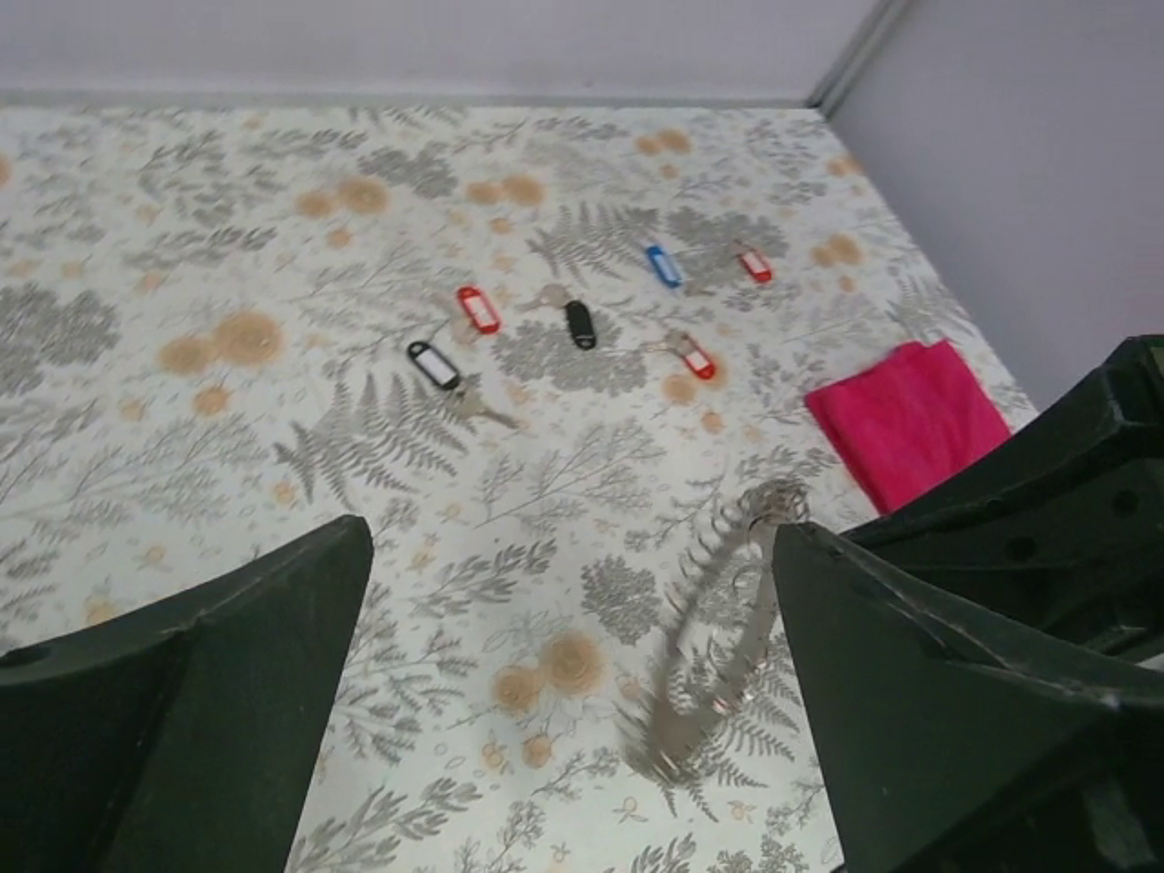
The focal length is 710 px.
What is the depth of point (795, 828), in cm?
45.3
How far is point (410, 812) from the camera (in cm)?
38.7
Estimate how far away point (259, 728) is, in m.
0.10
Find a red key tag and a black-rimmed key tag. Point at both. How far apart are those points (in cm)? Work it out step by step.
Red key tag: at (475, 304), depth: about 56.8 cm
Black-rimmed key tag: at (430, 362), depth: about 52.7 cm
Gap in the image plane: about 5.8 cm
Depth gap = 56.8 - 52.7 = 4.1 cm
Total distance = sqrt(gap in the image plane^2 + depth gap^2) = sqrt(5.8^2 + 4.1^2) = 7.1 cm
